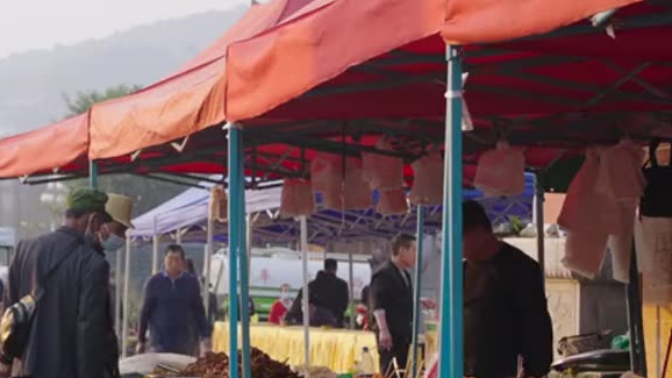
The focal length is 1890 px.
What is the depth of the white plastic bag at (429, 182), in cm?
1210.2
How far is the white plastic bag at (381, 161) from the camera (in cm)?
1233.6
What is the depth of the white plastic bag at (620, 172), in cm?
1089.8
